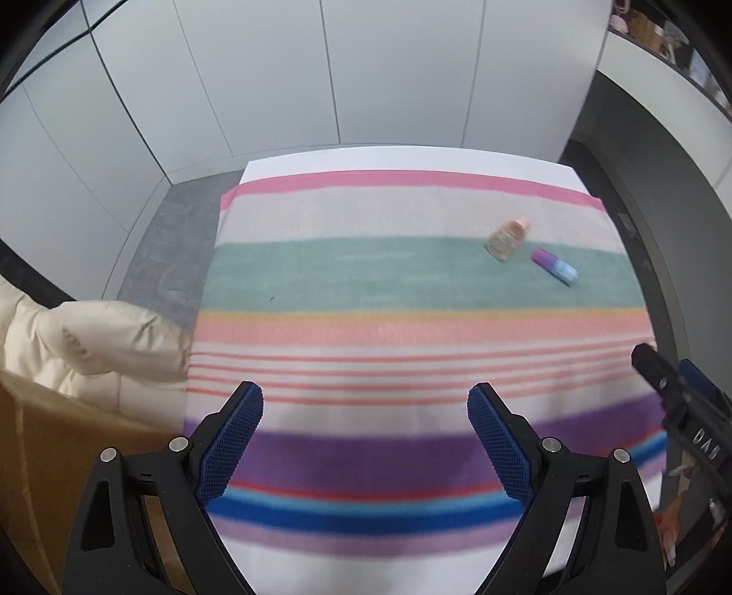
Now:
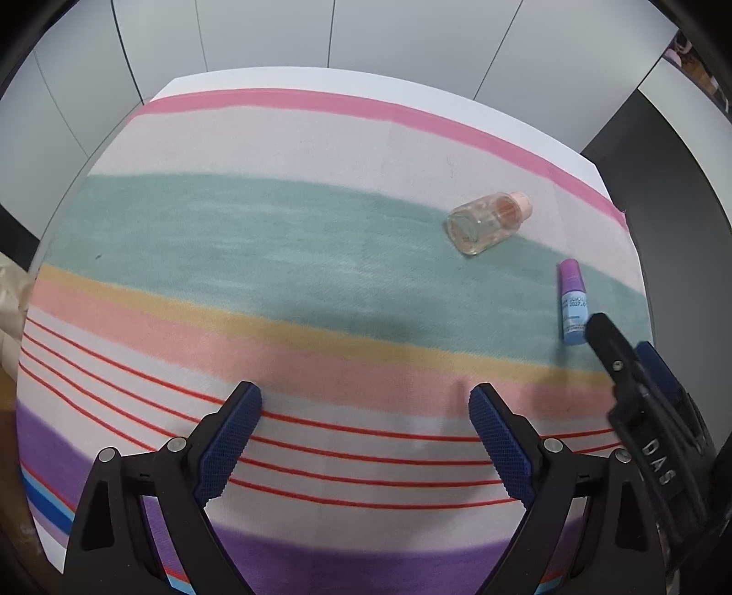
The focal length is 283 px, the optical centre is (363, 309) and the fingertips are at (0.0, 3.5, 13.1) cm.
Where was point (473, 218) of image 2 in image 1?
[499, 240]
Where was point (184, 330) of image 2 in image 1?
[366, 328]
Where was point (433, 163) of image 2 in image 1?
[469, 210]
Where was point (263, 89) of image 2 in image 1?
[340, 171]
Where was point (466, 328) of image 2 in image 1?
[510, 297]
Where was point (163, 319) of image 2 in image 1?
[350, 325]
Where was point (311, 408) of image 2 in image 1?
[446, 348]
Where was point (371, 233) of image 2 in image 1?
[449, 258]
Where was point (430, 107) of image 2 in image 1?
[453, 167]
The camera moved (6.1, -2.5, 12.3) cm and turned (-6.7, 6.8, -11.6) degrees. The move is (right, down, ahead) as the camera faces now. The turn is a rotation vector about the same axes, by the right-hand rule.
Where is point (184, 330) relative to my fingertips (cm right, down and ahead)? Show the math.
Same point in image 1: (366, 328)
Lens distortion: too large to triangulate
Depth by eye ≈ 11.8 cm
Right of the camera ≈ -8.8 cm
Down from the camera ≈ 1.0 cm
From the fingertips = (right, down, depth) - fingertips = (-8.8, 1.0, 11.8) - (0.0, 3.5, 13.1) = (-8.8, -2.5, -1.3) cm
Would the fingertips close on that exact spot? no
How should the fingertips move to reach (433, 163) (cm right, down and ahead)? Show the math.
Same point in image 1: (469, 210)
Lens distortion: too large to triangulate
Depth by eye ≈ 17.2 cm
Right of the camera ≈ 4.8 cm
Down from the camera ≈ -10.0 cm
From the fingertips = (right, down, depth) - fingertips = (4.8, -10.0, 17.2) - (0.0, 3.5, 13.1) = (4.8, -13.5, 4.1) cm
Would the fingertips close on that exact spot? no
